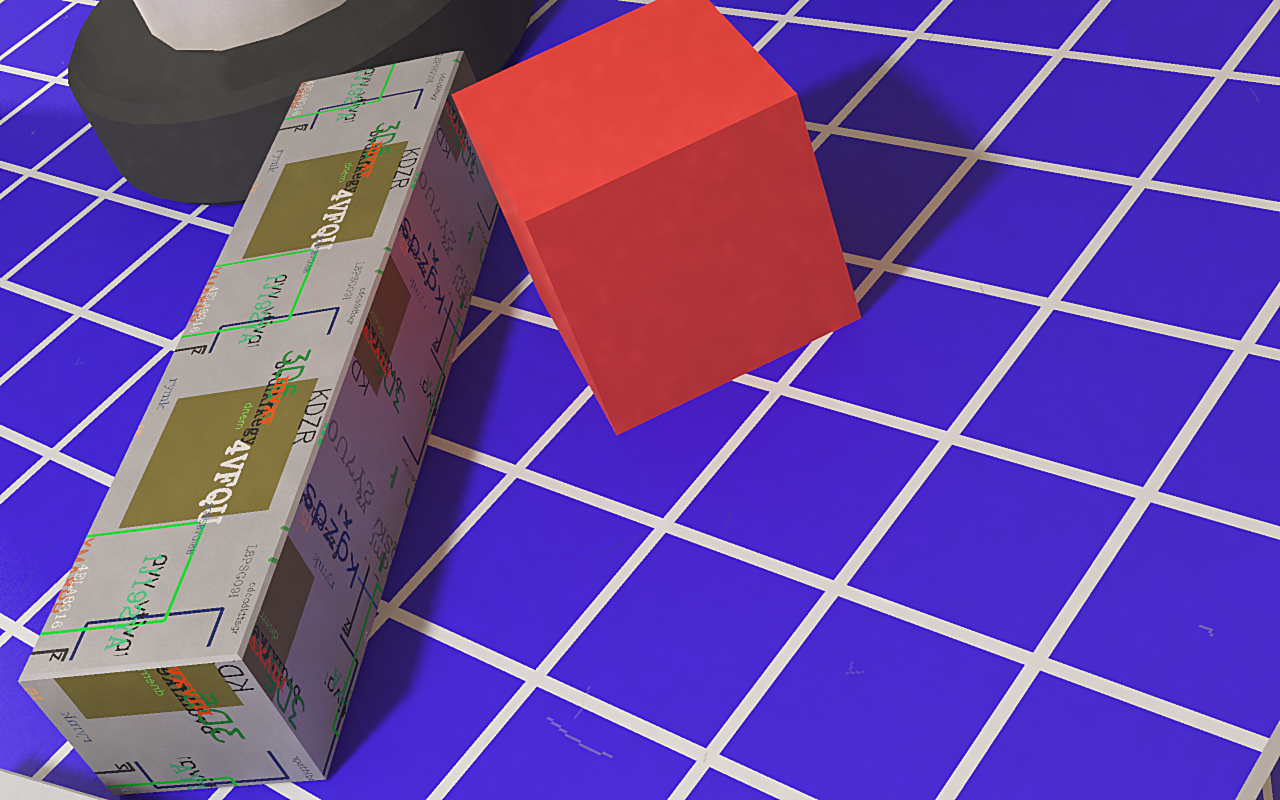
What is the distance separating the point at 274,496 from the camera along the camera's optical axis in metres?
0.332

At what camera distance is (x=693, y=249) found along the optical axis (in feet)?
1.159

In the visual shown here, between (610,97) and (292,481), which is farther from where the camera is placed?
(610,97)

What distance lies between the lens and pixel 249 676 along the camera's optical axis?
0.307 meters

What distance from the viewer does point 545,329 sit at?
0.409m

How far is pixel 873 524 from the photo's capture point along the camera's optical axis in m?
0.333

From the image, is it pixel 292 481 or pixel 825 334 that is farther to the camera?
pixel 825 334

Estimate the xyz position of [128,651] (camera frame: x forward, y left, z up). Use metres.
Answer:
(0.313, 0.091, -0.045)

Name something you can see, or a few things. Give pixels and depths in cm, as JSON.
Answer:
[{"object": "block", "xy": [663, 204], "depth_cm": 34.5}]

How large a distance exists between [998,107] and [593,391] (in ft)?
0.402

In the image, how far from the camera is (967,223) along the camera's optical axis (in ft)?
1.281

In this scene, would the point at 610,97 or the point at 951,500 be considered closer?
the point at 951,500

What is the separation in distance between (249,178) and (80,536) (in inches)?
4.79

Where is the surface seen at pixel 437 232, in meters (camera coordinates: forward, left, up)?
(0.410, 0.047, 0.039)

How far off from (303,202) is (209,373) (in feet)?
0.190

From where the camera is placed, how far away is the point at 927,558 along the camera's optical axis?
32.3 centimetres

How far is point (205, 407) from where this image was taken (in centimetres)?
36.0

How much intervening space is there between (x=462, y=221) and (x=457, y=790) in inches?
6.22
